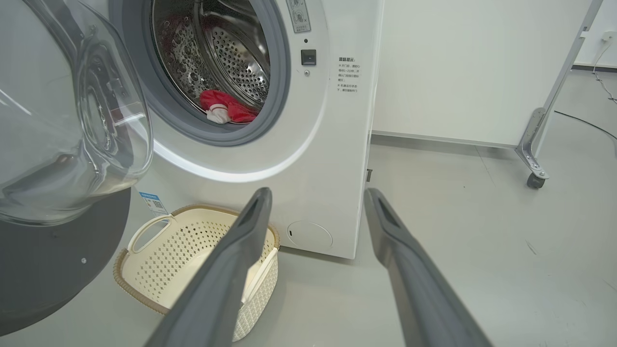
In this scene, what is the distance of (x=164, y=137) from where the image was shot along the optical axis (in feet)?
1.67

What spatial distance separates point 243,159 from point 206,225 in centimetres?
22.8

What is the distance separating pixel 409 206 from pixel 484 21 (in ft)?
2.03

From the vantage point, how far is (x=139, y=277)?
18.99 inches

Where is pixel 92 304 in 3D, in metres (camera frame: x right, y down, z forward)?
(-0.507, 0.271, 0.537)

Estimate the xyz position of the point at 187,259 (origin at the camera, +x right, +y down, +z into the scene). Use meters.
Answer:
(-0.308, 0.177, 0.607)

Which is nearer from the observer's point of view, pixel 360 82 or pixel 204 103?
pixel 360 82

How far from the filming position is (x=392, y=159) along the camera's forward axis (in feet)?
3.27

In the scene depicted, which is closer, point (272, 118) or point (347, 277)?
point (272, 118)

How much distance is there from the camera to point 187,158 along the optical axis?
0.53 metres

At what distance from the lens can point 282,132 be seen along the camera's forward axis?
1.412 ft

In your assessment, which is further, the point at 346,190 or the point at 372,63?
the point at 346,190

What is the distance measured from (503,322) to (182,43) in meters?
0.90

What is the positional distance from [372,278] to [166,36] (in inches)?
27.73

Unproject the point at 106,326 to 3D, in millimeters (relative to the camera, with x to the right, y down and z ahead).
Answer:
(-438, 298, 497)

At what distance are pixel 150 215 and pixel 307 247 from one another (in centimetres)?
54.8

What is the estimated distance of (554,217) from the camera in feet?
2.28

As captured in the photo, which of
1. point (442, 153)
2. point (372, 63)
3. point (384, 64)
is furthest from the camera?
point (442, 153)

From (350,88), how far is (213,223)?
0.46m

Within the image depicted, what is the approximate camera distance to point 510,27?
2.259 ft

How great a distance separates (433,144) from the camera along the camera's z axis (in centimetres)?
109.1

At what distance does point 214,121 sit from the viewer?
0.52m

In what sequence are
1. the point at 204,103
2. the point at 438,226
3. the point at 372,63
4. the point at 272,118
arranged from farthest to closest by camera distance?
the point at 438,226 > the point at 204,103 > the point at 272,118 > the point at 372,63
